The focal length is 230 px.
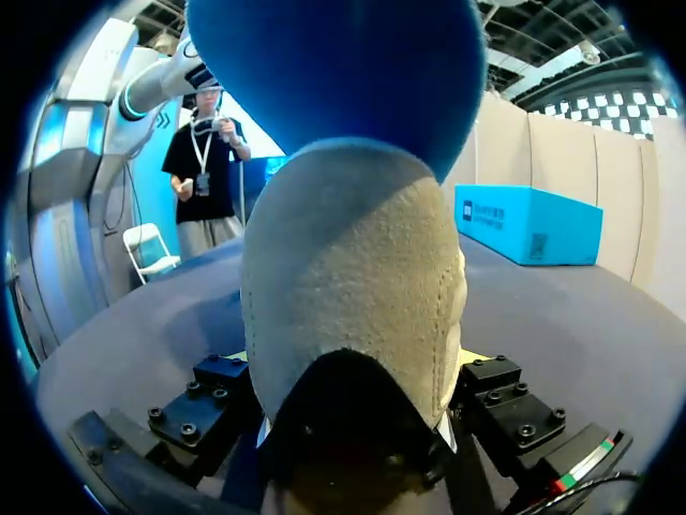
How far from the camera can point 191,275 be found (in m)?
0.292

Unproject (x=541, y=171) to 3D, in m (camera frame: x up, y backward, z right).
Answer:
(0.915, -1.532, 1.806)

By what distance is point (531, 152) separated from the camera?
5.088ft

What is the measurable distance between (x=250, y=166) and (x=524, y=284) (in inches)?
80.71

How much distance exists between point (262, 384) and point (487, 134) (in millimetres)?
2086

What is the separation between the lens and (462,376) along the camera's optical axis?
0.250 ft

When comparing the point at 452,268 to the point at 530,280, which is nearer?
the point at 452,268

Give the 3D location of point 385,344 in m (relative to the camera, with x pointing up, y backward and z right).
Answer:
(-0.020, -0.054, 0.007)

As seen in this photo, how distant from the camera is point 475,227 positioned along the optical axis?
1.672 ft

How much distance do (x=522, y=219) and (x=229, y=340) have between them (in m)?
0.450

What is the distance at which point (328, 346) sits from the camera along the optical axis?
53 millimetres

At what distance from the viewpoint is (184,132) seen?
77.0cm

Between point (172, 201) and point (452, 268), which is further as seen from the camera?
point (172, 201)

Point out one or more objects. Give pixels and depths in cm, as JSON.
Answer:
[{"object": "grey-and-white sneaker", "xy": [354, 269], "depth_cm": 5.4}]

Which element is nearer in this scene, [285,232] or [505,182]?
[285,232]

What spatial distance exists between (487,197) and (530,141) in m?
2.076

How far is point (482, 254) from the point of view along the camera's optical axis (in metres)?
0.392

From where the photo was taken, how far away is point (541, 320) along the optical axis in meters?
0.171
